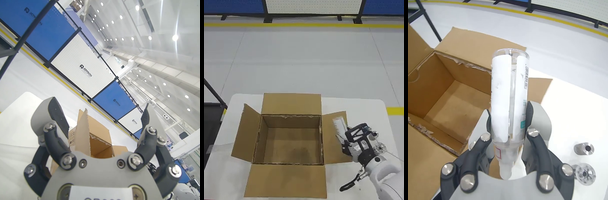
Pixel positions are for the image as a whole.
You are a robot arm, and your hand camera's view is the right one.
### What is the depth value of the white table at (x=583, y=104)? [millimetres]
421 millimetres

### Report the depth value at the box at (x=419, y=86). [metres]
0.371 metres

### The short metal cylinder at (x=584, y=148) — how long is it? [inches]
2.4 inches

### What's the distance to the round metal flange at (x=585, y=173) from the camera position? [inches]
11.2 inches

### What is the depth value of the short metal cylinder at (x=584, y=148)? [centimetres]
30.8 centimetres

